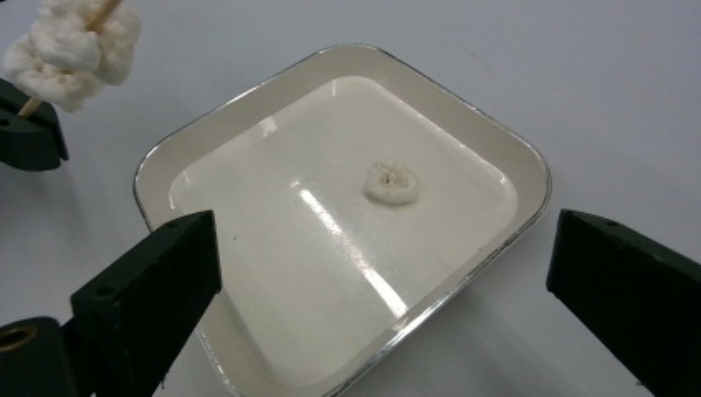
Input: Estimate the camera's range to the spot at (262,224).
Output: 16.6 cm
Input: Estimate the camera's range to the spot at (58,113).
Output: 23.8 cm
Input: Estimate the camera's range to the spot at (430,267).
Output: 14.3 cm
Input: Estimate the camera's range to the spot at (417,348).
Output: 12.9 cm
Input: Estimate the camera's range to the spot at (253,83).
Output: 23.2 cm
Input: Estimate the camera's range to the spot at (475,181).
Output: 16.3 cm
